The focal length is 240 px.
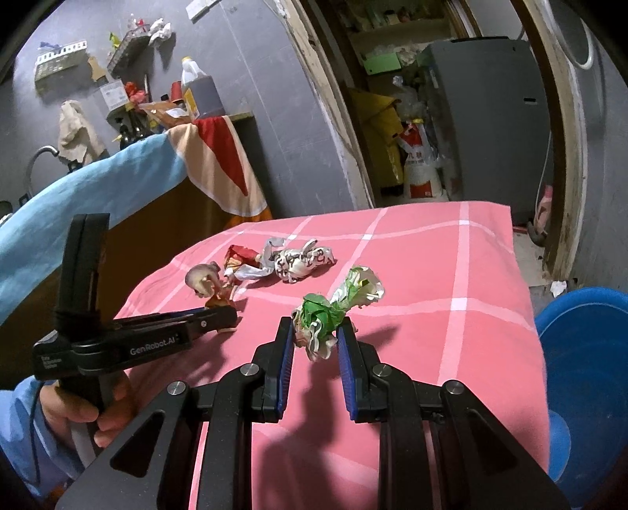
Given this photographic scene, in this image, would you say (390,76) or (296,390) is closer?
(296,390)

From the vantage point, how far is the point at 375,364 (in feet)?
0.27

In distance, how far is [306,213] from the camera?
0.77 meters

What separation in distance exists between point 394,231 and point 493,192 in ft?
2.97

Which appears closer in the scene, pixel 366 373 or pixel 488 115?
pixel 366 373

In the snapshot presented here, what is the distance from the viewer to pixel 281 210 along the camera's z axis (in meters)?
0.80

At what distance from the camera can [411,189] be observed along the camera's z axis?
143.0 centimetres

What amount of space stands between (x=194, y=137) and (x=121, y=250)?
0.29 meters

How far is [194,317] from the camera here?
0.17 meters

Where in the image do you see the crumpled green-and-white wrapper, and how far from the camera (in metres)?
(330, 310), 0.109 metres

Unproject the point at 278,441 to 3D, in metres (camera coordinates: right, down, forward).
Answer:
(-0.017, 0.095, 0.101)

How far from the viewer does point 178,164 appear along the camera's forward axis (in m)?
0.41

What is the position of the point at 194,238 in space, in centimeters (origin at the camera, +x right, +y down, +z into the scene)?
(-24.9, -5.0, 46.8)

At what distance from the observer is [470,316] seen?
0.11m

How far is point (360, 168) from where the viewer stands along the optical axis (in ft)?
2.12

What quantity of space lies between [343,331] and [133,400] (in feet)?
0.59

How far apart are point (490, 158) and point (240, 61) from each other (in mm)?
966

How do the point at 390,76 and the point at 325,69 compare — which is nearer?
the point at 325,69
